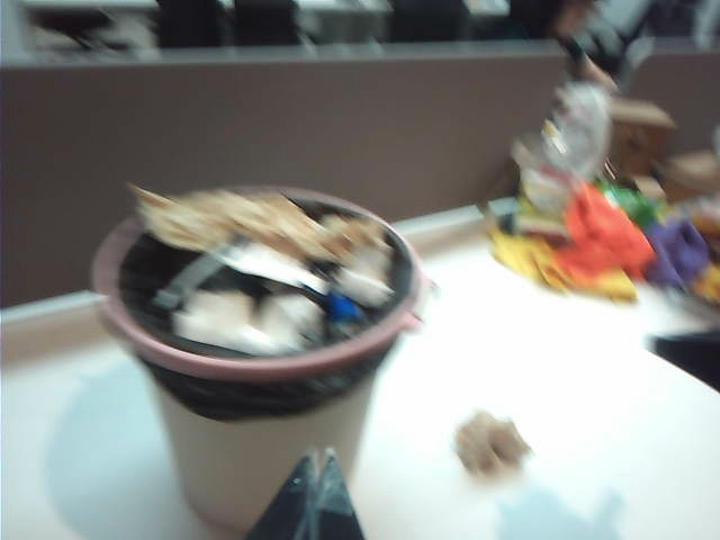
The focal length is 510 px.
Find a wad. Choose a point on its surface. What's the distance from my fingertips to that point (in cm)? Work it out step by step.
Where the fingertips would meet: pixel (319, 476), depth ≈ 9.5 cm
Wad: pixel (492, 442), depth ≈ 57.4 cm
Ahead = object depth − fingertip depth = 57.4 − 9.5 = 47.9 cm
Right of the fingertips ≈ 14.7 cm
Down from the fingertips ≈ 15.4 cm
Total distance = √(ahead² + right² + down²) = √(47.9² + 14.7² + 15.4²) = 52.4 cm
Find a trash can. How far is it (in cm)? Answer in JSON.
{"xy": [258, 338], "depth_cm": 38.5}
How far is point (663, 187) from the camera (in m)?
1.072
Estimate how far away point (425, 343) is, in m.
0.736
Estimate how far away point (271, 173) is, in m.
0.764
